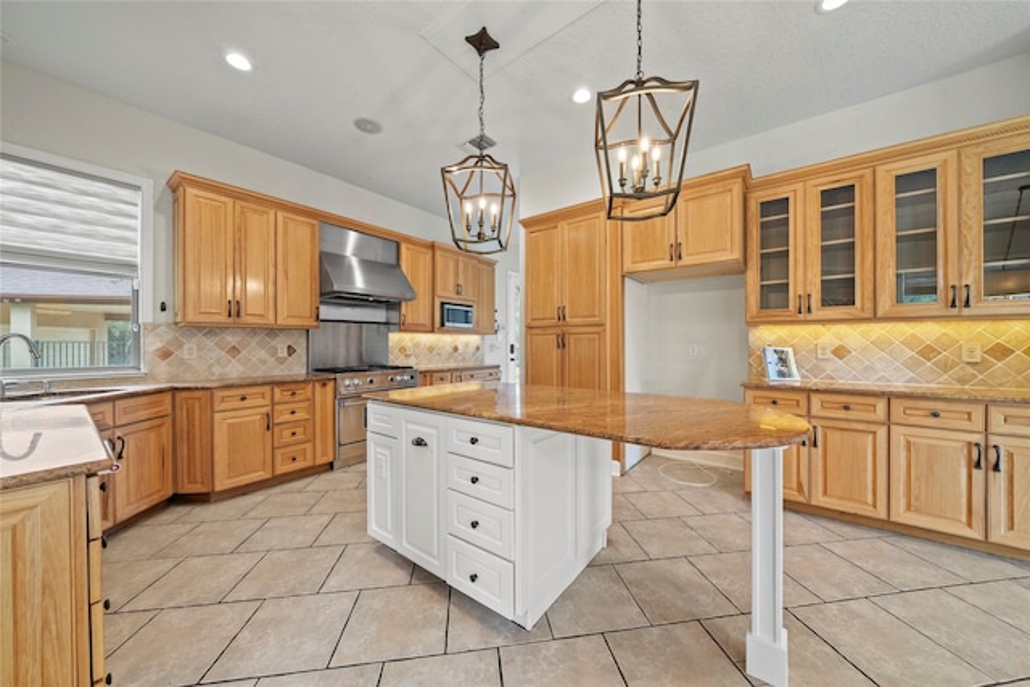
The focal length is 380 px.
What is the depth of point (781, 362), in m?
2.86
